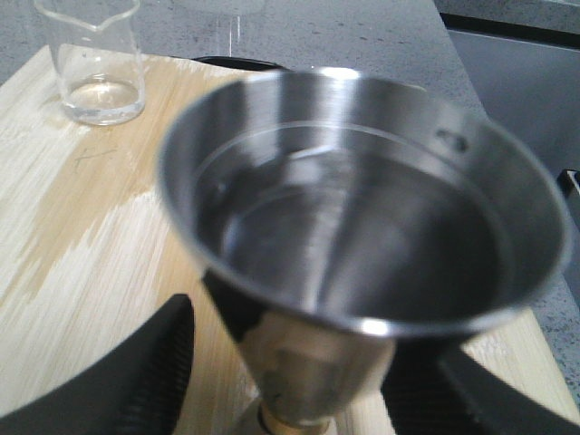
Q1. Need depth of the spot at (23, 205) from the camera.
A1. It's 7.9 in away.

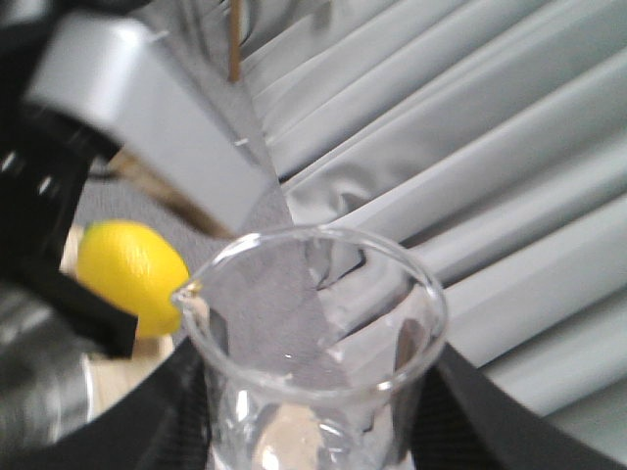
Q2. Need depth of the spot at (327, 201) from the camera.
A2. It's 30.8 in away.

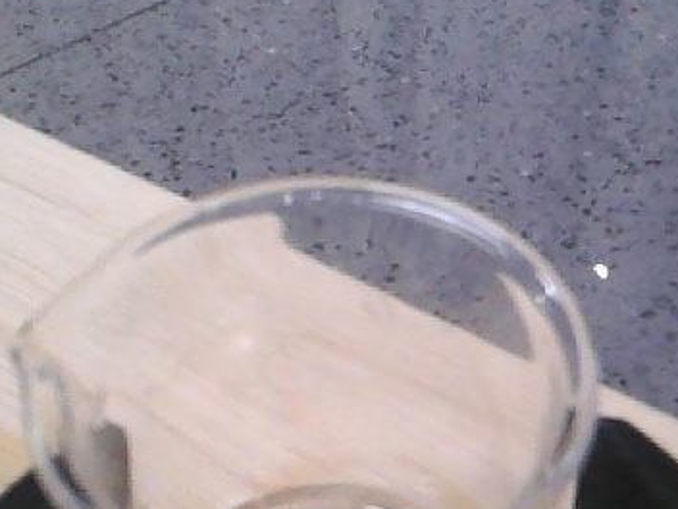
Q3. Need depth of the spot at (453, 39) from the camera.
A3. It's 11.4 in away.

